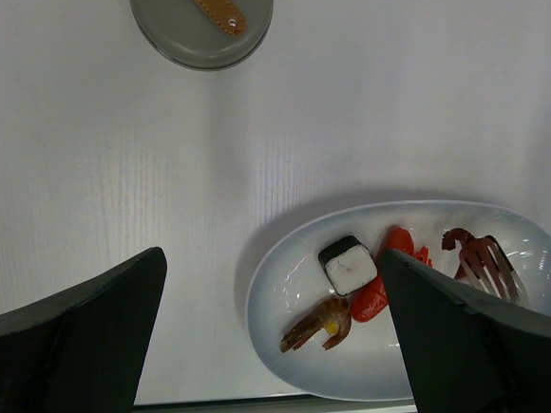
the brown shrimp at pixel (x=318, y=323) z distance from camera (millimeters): 336
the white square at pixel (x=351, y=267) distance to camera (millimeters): 319
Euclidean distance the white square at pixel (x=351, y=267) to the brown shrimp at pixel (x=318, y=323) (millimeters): 63
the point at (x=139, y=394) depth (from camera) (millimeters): 340
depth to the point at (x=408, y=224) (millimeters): 343
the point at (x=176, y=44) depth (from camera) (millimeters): 277
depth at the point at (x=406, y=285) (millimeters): 123
